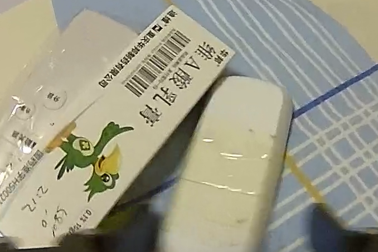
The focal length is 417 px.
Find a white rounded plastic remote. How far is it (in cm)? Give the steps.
Pixel: (228, 180)
Edges: (174, 185), (268, 225)
Size in pixels = √((268 − 174)² + (225 − 185)²) = 102 px
Physical size ≈ 3.9 cm
Distance from the camera = focal length × physical size ÷ size in pixels = 417 × 3.9 ÷ 102 = 15.9 cm
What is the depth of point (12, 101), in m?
0.178
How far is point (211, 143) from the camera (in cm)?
17.2
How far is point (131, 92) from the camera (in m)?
0.165
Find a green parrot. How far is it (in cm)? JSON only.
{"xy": [124, 130], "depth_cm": 15.8}
